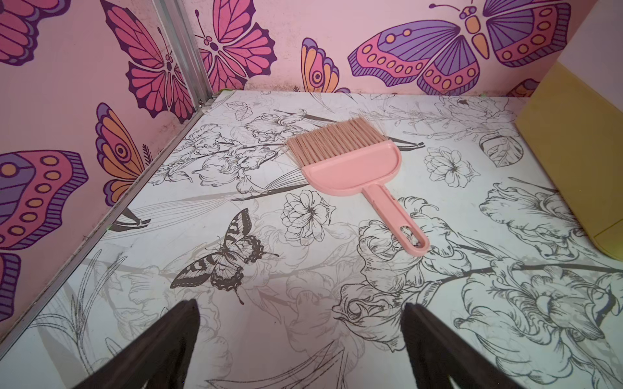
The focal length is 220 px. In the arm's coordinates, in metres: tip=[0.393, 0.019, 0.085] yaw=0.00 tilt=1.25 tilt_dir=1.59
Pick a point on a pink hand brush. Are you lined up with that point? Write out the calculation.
Pink hand brush: pixel (347, 157)
Spot straight below the gripper: (307, 353)
Error right in the image ~ 0.052 m
Error up in the image ~ 0.181 m
Image right, in the arm's axes = (cos(yaw), sin(yaw)) = (cos(0.00), sin(0.00)) = (1.000, 0.000)
Image up, in the arm's axes = (-sin(yaw), cos(yaw)) = (0.000, 1.000)
Move = error right * image right + error up * image up = 0.052 * (1.000, 0.000) + 0.181 * (0.000, 1.000) = (0.052, 0.181) m
Goal = tip + move = (0.393, 0.019) + (0.052, 0.181) = (0.445, 0.200) m
Distance to move = sqrt(0.052**2 + 0.181**2) = 0.188 m
Lined up (within 0.02 m)? 0.188 >= 0.02, so no
